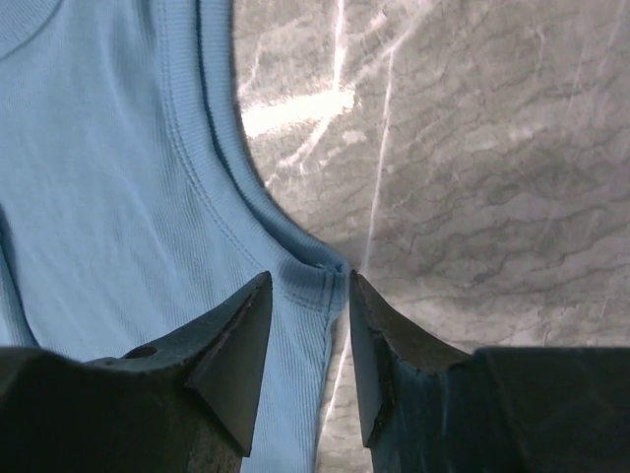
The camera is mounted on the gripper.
Does the straight-line distance between the gripper's fingertips and the teal fabric seen at [139, 217] exceed 20cm? Yes or no?
No.

Which direction, right or left, gets the neckline seen at [23, 17] over to the teal fabric seen at [139, 217]?
Right.

To land on the neckline seen at [23, 17], should the teal fabric seen at [139, 217] move up or down on screen?
Up.

